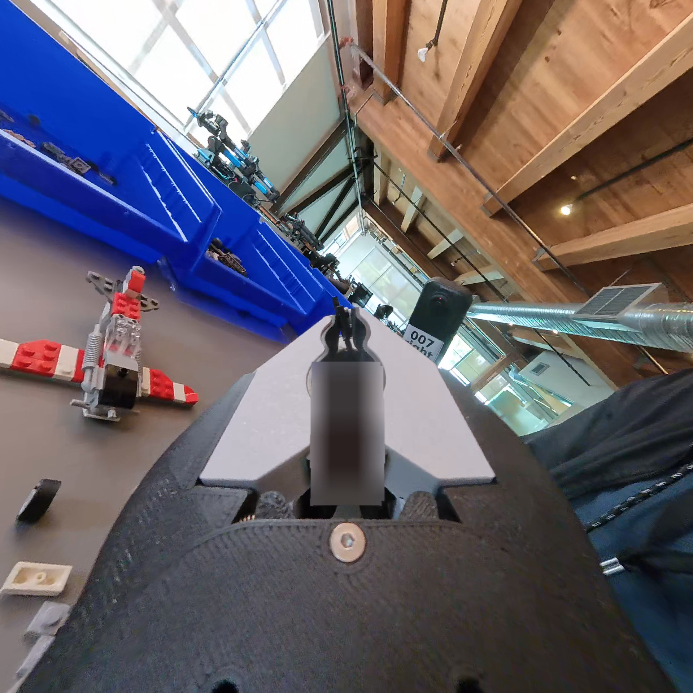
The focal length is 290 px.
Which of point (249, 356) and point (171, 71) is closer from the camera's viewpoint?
point (249, 356)

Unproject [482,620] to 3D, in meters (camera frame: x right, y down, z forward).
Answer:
(0.020, 0.039, 0.042)

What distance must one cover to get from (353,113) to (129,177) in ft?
17.956

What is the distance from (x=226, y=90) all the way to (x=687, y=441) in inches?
171.89

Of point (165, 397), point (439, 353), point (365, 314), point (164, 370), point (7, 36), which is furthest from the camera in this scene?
point (7, 36)

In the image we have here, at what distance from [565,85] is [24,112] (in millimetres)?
3827

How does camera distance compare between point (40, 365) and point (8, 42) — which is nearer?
point (40, 365)

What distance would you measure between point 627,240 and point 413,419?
416.7 cm

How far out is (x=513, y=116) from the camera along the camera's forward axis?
3240mm

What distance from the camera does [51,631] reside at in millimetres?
96

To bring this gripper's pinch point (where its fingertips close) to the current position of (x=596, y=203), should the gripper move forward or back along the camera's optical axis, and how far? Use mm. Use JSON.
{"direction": "forward", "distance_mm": 3116}

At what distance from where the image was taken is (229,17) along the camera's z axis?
2669mm

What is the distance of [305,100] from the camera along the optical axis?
4.085 metres

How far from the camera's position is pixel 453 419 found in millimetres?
78

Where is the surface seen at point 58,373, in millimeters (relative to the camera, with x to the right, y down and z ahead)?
(-156, 15, 157)

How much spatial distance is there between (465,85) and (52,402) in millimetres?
4245

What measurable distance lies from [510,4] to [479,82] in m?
0.902

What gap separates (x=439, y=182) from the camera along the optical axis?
14.952 ft

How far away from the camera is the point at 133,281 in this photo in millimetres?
214

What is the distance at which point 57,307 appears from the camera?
19.8cm

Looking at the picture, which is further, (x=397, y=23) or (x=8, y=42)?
(x=397, y=23)

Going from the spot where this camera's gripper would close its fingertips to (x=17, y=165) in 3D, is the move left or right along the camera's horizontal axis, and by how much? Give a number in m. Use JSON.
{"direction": "left", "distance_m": 0.246}

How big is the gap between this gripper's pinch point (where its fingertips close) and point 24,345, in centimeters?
17.2

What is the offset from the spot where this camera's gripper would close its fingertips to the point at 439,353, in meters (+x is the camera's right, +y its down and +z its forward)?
(0.090, 0.023, 0.128)

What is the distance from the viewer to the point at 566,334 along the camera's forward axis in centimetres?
447.2

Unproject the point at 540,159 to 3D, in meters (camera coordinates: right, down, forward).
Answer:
(2.012, -1.944, 3.020)

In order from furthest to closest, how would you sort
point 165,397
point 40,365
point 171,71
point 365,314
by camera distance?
point 171,71
point 165,397
point 40,365
point 365,314
